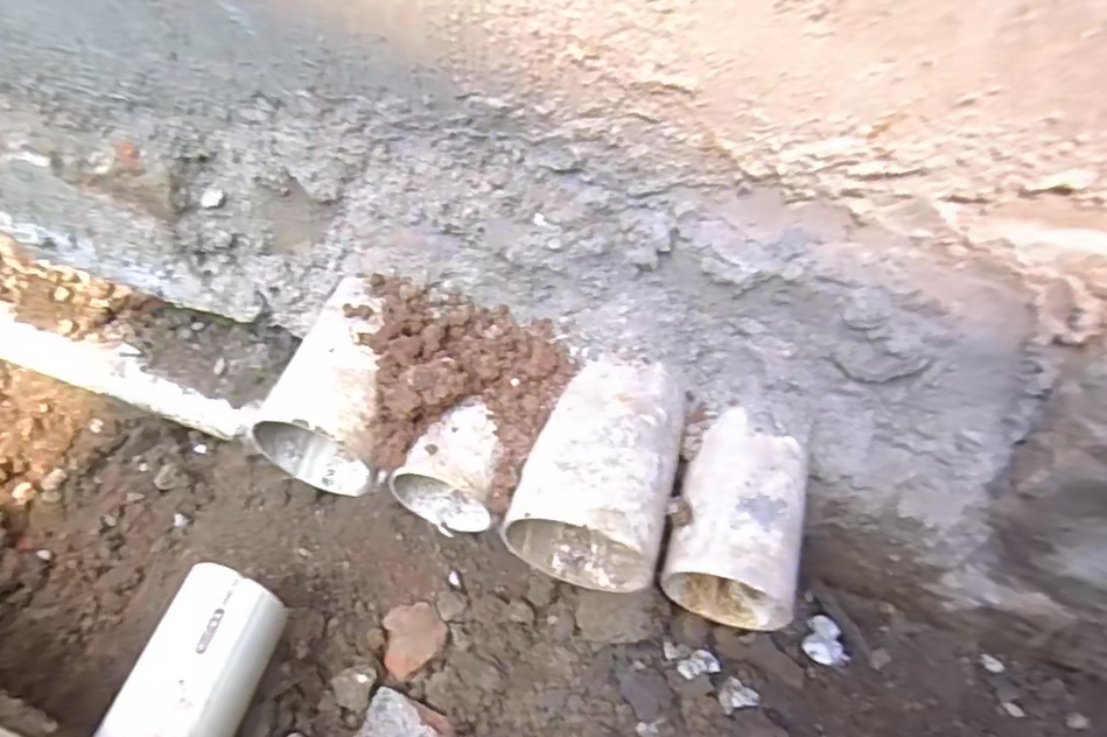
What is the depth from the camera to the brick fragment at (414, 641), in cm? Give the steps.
Edge pixels: (404, 604), (404, 682)
Actual size across the line of sight ≈ 8.7 cm
Size in the image = 682 - 604 = 78 px
Focal length ≈ 680 px
Depth = focal length × actual size / size in the image = 680 × 8.7 / 78 = 75.8 cm
